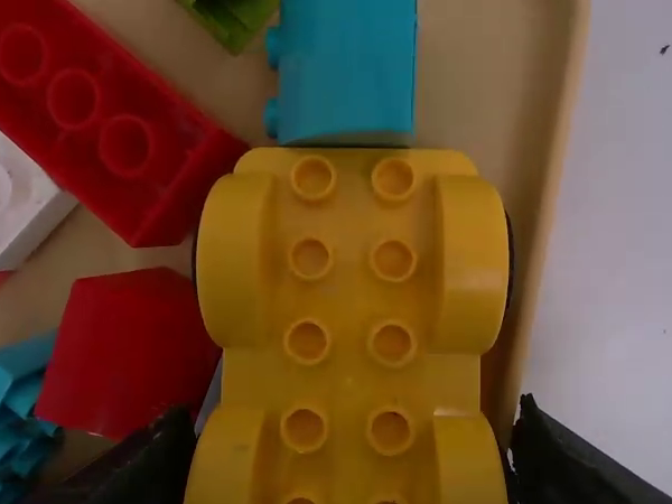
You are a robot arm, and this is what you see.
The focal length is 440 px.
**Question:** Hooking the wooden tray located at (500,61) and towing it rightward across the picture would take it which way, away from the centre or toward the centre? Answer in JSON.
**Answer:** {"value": "away from the centre"}

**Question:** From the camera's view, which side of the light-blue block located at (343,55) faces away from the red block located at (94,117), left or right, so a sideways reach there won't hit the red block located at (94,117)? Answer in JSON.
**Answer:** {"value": "right"}

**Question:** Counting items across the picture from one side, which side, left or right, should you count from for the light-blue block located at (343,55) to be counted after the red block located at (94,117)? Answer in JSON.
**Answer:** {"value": "left"}

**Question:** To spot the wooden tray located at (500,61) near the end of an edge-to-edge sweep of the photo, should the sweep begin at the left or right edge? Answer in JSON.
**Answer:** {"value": "left"}

